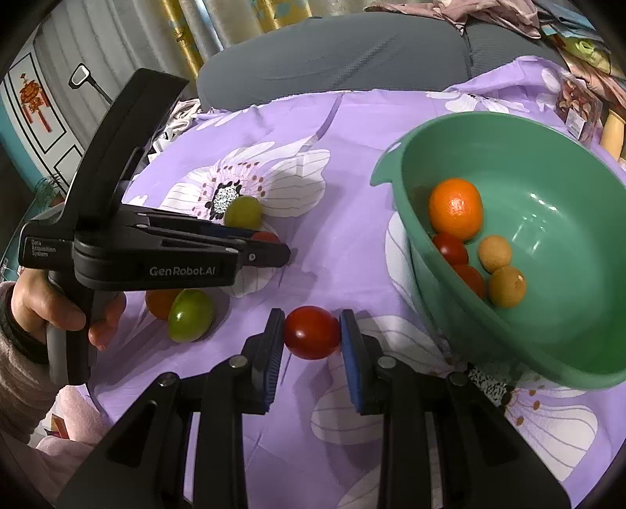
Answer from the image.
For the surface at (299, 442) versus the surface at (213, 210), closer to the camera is the surface at (299, 442).
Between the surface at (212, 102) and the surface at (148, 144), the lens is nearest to the surface at (148, 144).
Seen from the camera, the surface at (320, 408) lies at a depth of 10.7 cm.
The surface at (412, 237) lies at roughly 8.6 cm from the camera.
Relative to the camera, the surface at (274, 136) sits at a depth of 33.4 cm.
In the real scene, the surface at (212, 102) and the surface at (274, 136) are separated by 45.3 cm, point to point.
